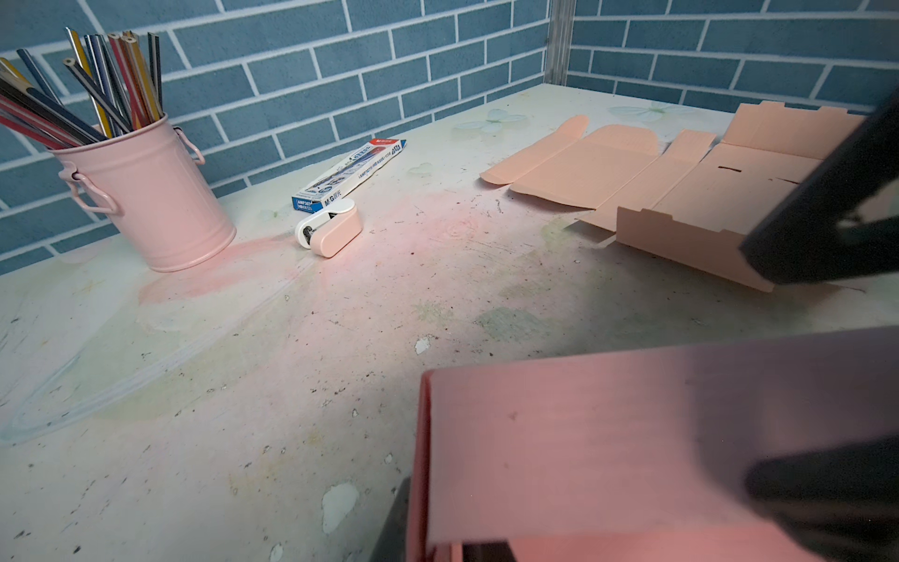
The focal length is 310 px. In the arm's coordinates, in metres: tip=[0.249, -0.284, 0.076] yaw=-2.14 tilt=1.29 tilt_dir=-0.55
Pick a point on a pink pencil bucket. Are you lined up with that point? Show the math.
Pink pencil bucket: at (138, 176)
Going straight down, the gripper lands at: (434, 490)
Gap right in the image ≈ -0.260 m
Gap up in the image ≈ 0.247 m
Image right, in the arm's axes = (cos(yaw), sin(yaw)) = (cos(-2.14), sin(-2.14)) = (-0.539, -0.842)
Image up, in the arm's axes = (-sin(yaw), cos(yaw)) = (0.842, -0.539)
Move = gap right × image right + gap up × image up = -0.260 × (-0.539, -0.842) + 0.247 × (0.842, -0.539) = (0.348, 0.086) m
New position = tip + move = (0.249, -0.284) + (0.348, 0.086) = (0.597, -0.198) m
Length of the move = √(0.348² + 0.086²) = 0.358 m
Lined up (within 0.02 m)? 0.358 ≥ 0.02, so no
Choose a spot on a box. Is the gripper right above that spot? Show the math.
Box: at (363, 162)
Going straight down, the gripper lands at: (434, 490)
Gap right in the image ≈ -0.102 m
Gap up in the image ≈ 0.413 m
Image right, in the arm's axes = (cos(yaw), sin(yaw)) = (cos(-2.14), sin(-2.14)) = (-0.539, -0.842)
Image up, in the arm's axes = (-sin(yaw), cos(yaw)) = (0.842, -0.539)
Move = gap right × image right + gap up × image up = -0.102 × (-0.539, -0.842) + 0.413 × (0.842, -0.539) = (0.403, -0.137) m
New position = tip + move = (0.249, -0.284) + (0.403, -0.137) = (0.652, -0.421) m
Length of the move = √(0.403² + (-0.137)²) = 0.426 m
Lined up (within 0.02 m)? 0.426 ≥ 0.02, so no
